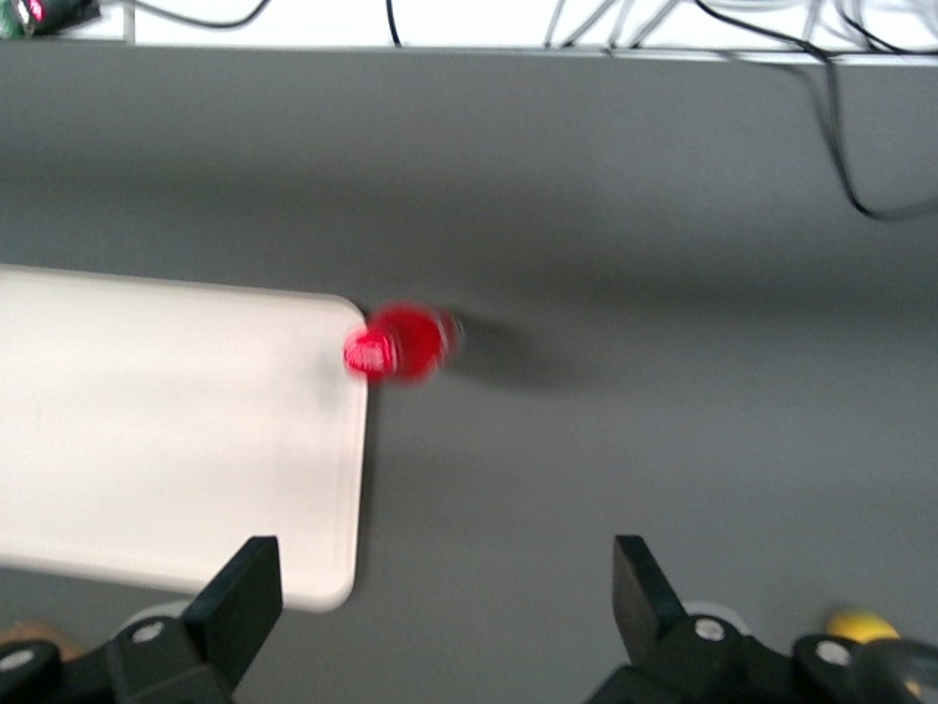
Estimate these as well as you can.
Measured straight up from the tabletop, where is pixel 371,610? 0.0 centimetres
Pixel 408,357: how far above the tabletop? 14.7 centimetres
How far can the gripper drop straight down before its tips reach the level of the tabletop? 31.4 centimetres
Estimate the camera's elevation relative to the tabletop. 46.3 centimetres
